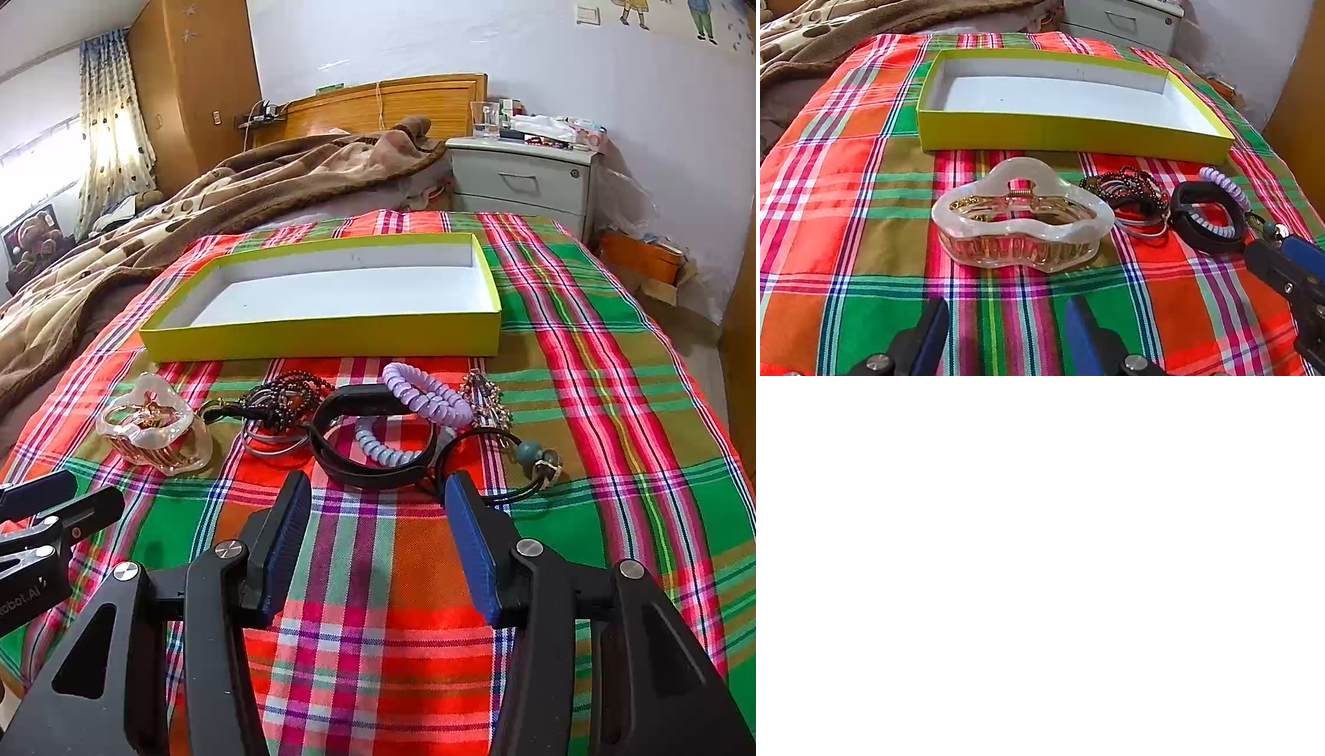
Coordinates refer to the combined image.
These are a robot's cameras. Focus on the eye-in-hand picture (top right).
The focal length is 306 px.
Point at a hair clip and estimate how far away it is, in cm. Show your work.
Pixel: (1022, 218)
Opposite edges: (932, 207), (1114, 220)
Size in the image = sqrt((1114 - 932)^2 + (220 - 207)^2) = 182 px
Real size: about 9.2 cm
Distance from the camera = focal length * real size / size in the image = 306 * 9.2 / 182 = 15.5 cm
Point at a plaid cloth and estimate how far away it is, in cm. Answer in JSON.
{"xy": [810, 240], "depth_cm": 16.4}
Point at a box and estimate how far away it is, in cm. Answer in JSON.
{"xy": [1075, 133], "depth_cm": 21.9}
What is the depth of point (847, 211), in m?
0.181
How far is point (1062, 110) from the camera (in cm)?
26.9
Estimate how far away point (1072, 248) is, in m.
0.149
